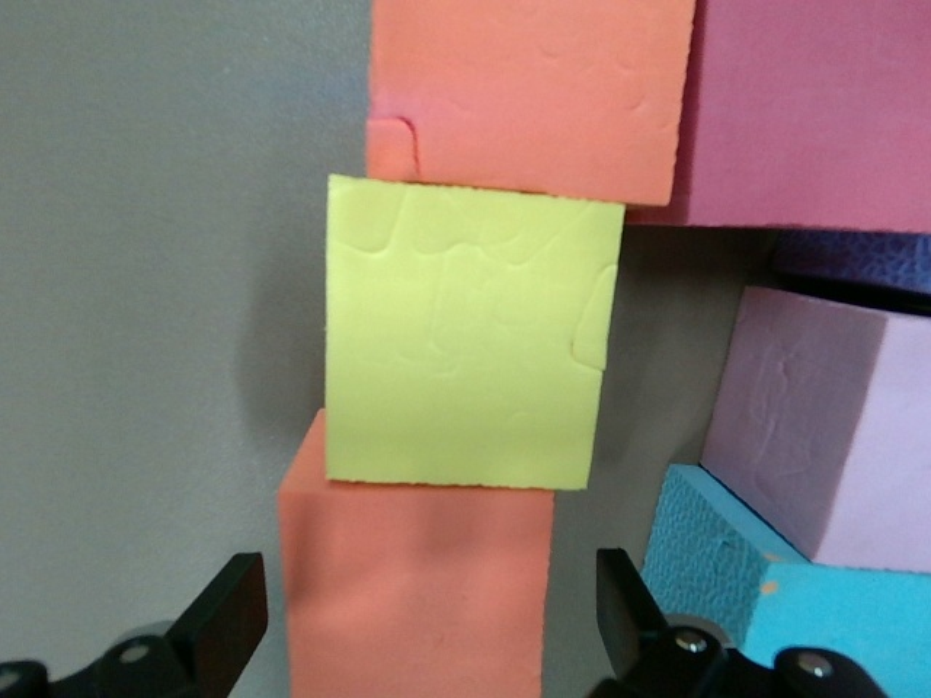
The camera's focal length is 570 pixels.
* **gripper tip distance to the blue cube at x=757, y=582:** 3.4 inches
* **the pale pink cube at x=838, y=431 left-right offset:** Right: 4.0 inches
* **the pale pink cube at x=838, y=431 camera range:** 5.3 inches
